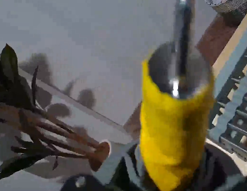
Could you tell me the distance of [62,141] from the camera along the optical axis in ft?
4.849

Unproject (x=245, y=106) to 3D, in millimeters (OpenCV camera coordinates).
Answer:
(127, 14, 230)

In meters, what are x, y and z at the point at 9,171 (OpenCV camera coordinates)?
(-0.559, 0.370, 1.193)

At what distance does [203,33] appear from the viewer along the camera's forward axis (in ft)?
5.658

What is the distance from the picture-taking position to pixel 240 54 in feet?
0.827

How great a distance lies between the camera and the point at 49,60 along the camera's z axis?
61.07 inches

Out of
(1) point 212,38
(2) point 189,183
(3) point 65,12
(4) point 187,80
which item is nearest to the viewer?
(4) point 187,80

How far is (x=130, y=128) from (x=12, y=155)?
2.634ft

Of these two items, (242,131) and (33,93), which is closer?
(242,131)

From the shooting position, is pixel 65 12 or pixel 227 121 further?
pixel 65 12

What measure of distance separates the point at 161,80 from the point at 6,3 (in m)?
1.564

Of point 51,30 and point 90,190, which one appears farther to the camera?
point 51,30

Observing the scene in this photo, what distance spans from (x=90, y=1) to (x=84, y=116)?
0.747m

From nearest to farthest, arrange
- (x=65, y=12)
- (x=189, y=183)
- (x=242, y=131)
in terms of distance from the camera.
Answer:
(x=189, y=183) → (x=242, y=131) → (x=65, y=12)

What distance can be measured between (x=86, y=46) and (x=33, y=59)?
0.338 m

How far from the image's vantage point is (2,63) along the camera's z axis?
4.010 ft

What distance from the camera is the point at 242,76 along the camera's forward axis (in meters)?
0.252

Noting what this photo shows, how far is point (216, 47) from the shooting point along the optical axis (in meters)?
1.540

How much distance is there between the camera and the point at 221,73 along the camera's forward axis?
260mm

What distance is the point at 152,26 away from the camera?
1.732 m

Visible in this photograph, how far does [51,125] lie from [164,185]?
143.3 cm

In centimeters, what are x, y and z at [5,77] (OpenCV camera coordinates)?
(-61.2, -8.6, 125.3)

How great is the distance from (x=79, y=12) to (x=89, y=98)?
23.35 inches
